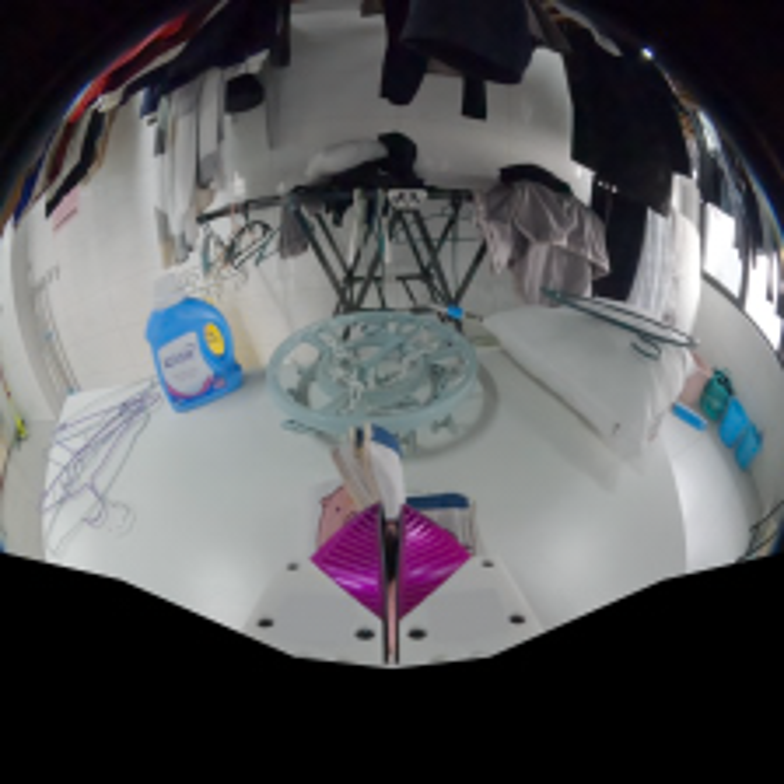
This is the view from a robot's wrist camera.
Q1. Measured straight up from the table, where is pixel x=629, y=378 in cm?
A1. 11.4 centimetres

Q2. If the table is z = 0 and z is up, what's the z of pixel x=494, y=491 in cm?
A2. 0.0 centimetres

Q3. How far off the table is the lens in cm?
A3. 30.0 centimetres

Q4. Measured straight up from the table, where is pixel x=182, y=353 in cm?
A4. 10.5 centimetres

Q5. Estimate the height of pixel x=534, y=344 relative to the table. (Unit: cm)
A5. 9.0 centimetres

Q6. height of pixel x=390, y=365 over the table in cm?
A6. 4.3 centimetres

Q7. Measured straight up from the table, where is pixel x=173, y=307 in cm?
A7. 18.1 centimetres

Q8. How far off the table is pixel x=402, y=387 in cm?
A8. 4.2 centimetres

